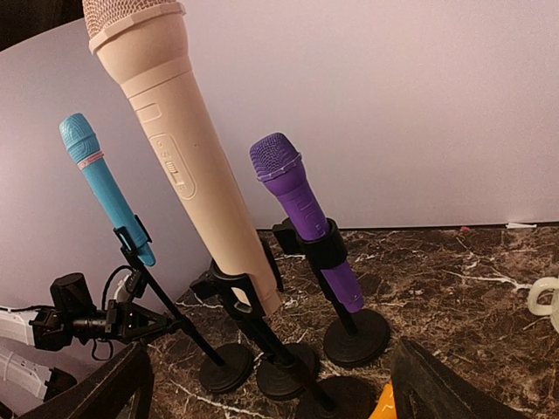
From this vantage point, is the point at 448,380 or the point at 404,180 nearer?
the point at 448,380

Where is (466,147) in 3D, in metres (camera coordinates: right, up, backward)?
(0.351, 0.113, -0.451)

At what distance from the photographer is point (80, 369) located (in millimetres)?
659

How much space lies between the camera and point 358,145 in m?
0.602

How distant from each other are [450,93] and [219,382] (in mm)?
639

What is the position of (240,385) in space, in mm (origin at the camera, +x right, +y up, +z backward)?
(-53, -303, -456)

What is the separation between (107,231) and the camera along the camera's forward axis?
2.516ft

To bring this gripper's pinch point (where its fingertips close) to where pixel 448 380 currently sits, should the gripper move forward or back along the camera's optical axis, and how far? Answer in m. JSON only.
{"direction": "back", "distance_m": 0.032}

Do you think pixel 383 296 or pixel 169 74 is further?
pixel 383 296

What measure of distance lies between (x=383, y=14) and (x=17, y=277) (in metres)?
1.011

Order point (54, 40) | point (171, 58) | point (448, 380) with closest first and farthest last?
point (448, 380), point (171, 58), point (54, 40)

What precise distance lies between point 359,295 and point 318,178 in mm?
429

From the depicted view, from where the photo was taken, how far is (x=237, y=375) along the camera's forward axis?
462 mm

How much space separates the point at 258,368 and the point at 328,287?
0.209 meters

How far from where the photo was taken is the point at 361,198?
681 millimetres

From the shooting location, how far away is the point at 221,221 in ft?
0.533

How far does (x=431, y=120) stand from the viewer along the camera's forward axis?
1.540 feet

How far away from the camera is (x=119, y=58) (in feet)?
0.347

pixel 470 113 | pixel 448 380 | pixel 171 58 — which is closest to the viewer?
pixel 448 380

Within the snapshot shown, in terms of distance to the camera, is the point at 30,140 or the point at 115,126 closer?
the point at 30,140

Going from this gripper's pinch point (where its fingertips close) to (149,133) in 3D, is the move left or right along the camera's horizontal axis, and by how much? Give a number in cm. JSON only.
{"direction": "left", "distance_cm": 5.9}

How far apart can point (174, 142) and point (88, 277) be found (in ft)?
2.551

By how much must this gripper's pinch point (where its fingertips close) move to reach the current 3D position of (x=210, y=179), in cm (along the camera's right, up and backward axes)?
(-3.1, 6.8, -5.6)

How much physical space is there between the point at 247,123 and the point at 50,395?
802 millimetres

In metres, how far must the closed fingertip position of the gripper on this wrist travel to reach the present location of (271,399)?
0.397

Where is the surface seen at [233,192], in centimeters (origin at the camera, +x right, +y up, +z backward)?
(-2.1, 1.0, -16.3)

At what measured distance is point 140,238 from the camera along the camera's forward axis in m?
0.376
